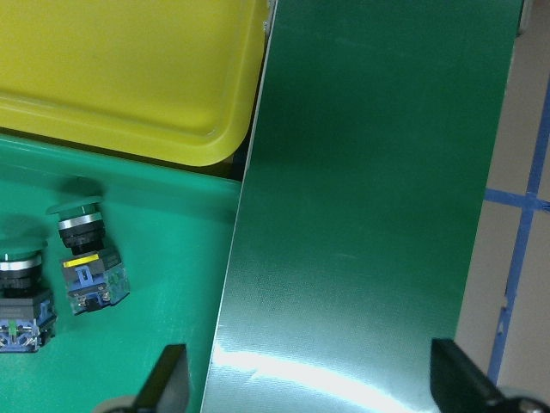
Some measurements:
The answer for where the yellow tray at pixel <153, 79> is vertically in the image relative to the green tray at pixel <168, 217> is up.
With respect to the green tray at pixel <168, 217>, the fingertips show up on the right side of the frame.
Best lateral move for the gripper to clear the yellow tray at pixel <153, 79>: right.
